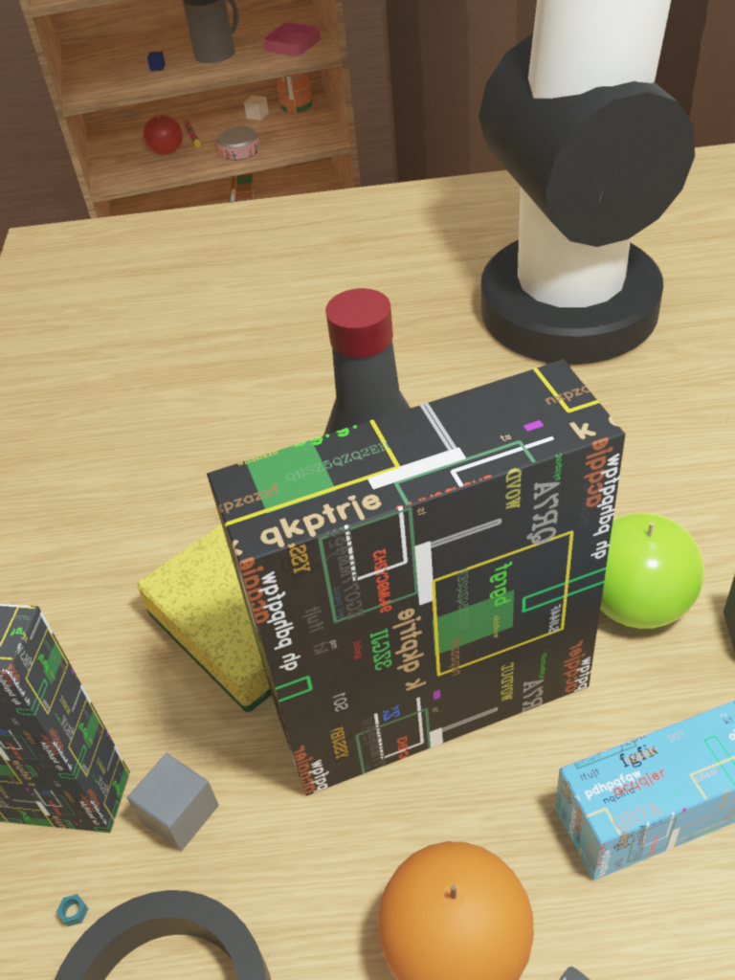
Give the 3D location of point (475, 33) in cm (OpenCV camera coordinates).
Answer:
(18.2, -77.3, 166.5)

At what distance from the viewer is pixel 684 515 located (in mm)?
648

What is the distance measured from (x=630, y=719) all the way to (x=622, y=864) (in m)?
0.087

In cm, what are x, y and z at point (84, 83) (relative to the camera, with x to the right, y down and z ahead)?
(-54.8, -78.7, 190.7)

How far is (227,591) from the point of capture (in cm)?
59.6

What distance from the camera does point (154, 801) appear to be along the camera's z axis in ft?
1.669

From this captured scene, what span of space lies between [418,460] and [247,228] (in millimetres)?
584

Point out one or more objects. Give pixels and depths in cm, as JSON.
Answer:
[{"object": "box", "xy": [426, 567], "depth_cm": 43.4}, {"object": "block", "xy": [173, 801], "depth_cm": 50.8}]

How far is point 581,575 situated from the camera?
0.484 metres

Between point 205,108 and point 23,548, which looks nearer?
point 23,548

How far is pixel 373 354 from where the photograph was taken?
1.482 feet

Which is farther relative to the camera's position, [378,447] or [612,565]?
[612,565]

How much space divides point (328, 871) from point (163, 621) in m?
0.186

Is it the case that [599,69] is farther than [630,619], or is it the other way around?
[599,69]

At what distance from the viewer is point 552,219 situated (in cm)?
66.4

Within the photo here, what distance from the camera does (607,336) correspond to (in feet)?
2.421

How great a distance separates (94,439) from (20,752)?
0.325 meters

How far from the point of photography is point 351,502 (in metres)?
0.406
